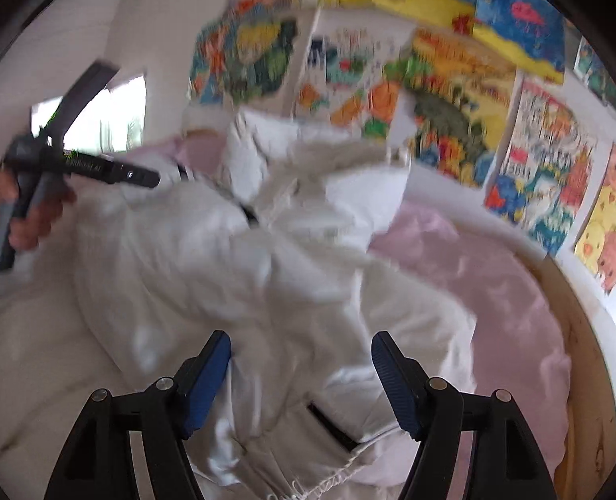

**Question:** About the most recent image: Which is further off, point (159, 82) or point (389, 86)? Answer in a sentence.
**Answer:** Point (159, 82) is farther.

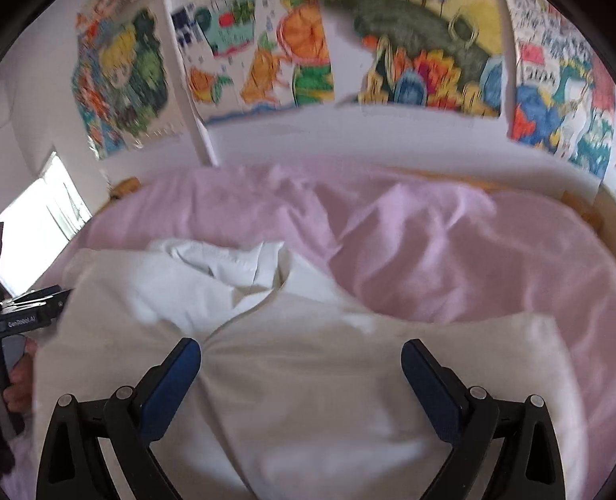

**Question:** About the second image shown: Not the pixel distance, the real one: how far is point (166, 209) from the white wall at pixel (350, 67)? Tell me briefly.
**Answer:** Just about 13.0 inches.

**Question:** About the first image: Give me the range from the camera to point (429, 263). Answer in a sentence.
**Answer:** I'd say 12.8 inches.

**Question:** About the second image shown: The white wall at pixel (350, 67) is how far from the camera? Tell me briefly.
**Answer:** Looks like 10.7 inches.

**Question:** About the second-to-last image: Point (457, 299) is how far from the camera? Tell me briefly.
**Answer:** Estimated at 10.5 inches.

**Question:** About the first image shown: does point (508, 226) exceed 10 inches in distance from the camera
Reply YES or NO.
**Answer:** YES

